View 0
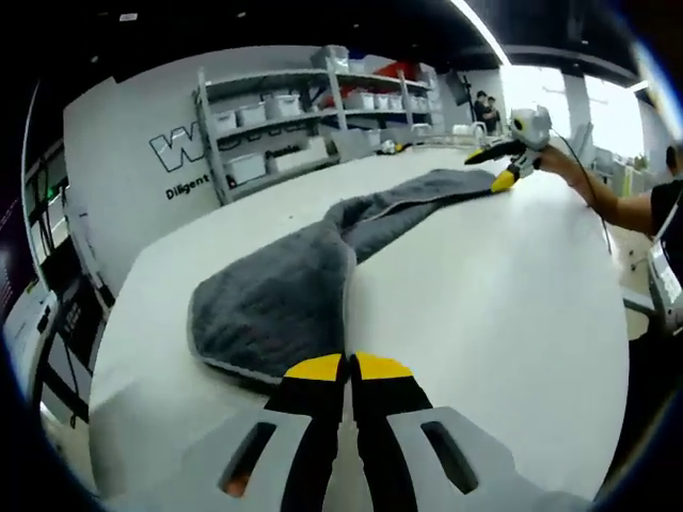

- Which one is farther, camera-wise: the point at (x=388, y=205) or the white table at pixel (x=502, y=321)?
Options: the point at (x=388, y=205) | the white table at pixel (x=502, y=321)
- the point at (x=388, y=205)
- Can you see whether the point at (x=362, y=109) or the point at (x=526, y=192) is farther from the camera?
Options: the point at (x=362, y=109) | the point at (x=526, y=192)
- the point at (x=362, y=109)
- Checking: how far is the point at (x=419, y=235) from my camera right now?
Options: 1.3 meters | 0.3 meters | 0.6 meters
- 0.3 meters
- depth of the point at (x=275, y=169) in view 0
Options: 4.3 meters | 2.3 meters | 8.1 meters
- 2.3 meters
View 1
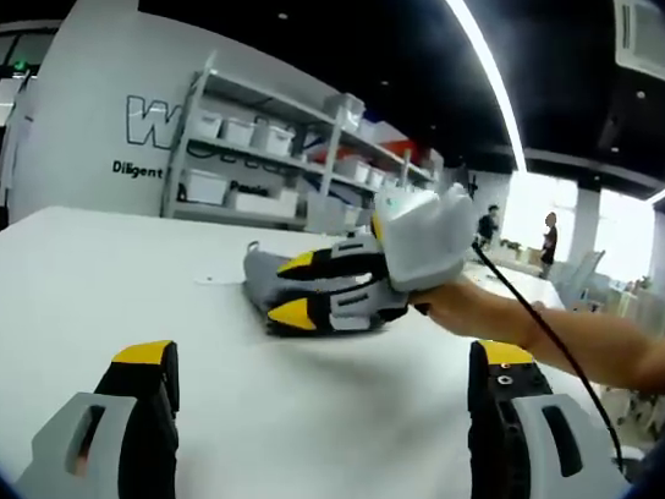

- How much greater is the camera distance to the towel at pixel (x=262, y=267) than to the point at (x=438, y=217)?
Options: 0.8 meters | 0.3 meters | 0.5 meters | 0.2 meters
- 0.2 meters
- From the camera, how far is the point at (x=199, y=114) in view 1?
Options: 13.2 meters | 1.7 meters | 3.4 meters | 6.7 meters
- 1.7 meters
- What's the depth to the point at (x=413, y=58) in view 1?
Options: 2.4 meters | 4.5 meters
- 2.4 meters
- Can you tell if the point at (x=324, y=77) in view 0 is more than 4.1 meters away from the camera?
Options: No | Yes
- No
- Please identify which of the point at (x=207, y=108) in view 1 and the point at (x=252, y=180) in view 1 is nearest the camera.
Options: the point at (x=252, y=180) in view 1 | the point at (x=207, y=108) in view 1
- the point at (x=207, y=108) in view 1
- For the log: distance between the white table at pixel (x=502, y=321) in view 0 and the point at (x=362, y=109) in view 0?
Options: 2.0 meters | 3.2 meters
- 3.2 meters
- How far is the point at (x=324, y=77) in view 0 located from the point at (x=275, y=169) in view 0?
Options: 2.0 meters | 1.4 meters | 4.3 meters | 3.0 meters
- 1.4 meters
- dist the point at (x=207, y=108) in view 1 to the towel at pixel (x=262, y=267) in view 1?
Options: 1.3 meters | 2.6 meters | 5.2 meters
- 2.6 meters
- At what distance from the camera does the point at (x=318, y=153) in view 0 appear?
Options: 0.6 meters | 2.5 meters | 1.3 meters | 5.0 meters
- 2.5 meters
